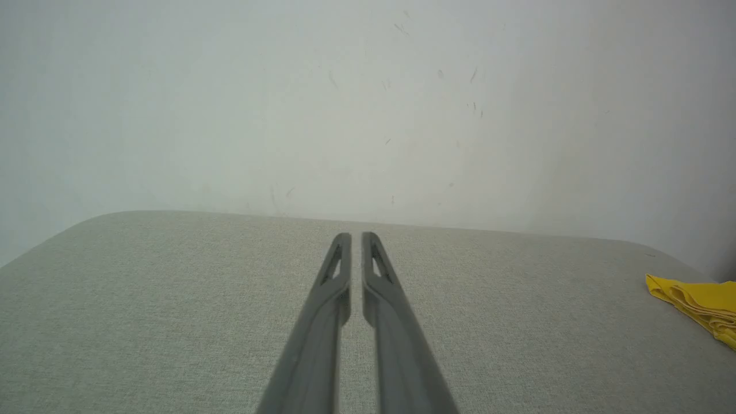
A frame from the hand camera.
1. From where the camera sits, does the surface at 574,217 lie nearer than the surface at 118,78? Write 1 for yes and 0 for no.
0
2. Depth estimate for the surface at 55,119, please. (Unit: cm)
The surface at 55,119 sits about 54.8cm away.
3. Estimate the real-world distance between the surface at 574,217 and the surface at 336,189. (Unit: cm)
Roughly 57.1cm in a straight line.
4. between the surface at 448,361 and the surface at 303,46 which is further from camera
The surface at 303,46 is more distant.
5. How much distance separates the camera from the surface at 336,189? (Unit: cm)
Close to 62.8cm.
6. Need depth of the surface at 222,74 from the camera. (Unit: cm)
The depth is 52.4cm.
